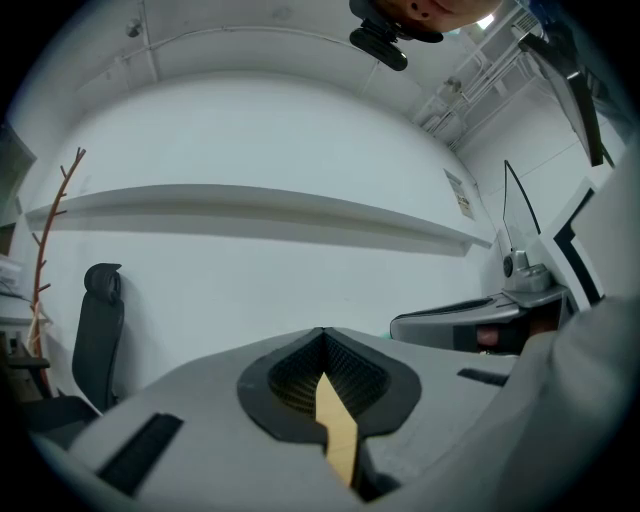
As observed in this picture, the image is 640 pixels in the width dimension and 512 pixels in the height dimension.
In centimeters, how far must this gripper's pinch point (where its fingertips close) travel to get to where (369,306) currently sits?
73.3

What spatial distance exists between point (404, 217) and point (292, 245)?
67.9cm

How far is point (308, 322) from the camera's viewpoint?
64.4cm

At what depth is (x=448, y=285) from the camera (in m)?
1.042

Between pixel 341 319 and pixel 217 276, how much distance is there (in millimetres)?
603

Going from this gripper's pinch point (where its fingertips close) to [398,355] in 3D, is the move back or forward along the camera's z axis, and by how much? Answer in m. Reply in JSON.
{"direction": "back", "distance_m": 0.049}

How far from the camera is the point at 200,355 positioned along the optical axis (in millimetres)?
464

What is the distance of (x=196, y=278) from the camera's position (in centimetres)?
54.5

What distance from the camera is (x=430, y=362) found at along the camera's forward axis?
4.9 centimetres

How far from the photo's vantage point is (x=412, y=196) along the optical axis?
0.890 metres

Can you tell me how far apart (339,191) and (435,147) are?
82.43 inches

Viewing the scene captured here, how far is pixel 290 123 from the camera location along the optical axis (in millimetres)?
742

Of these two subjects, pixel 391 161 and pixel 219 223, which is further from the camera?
pixel 391 161

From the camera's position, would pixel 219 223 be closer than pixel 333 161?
Yes

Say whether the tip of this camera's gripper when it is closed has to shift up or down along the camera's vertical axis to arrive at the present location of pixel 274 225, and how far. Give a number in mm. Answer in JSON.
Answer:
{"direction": "up", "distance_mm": 197}

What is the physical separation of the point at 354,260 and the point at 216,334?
750 mm

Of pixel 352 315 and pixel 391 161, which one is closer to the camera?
pixel 352 315

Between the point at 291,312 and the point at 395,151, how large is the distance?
54.26 inches

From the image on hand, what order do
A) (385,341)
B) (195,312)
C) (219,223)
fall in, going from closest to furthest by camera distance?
(385,341), (195,312), (219,223)

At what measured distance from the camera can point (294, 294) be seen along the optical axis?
2.171 ft

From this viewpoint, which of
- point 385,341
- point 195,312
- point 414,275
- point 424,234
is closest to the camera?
point 385,341

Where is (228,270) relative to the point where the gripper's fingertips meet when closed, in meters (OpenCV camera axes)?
(-0.413, 0.018, 0.491)

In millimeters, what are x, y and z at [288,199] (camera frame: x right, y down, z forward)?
(-149, -254, 665)

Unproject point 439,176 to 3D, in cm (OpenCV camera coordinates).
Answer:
(121.2, -79.8, 120.7)

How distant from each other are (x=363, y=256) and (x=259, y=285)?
1.851 ft

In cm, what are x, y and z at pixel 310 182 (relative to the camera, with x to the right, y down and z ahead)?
(-4.7, -32.9, 65.0)

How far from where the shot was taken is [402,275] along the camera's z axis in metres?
0.892
